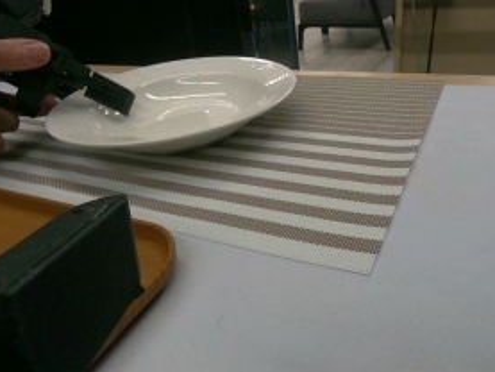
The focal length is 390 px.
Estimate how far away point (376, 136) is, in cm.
31.5
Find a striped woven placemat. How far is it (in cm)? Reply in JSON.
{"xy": [286, 192], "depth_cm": 26.1}
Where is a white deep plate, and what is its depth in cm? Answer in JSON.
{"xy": [201, 93], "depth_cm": 40.7}
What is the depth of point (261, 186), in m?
0.27
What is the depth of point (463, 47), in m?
1.34
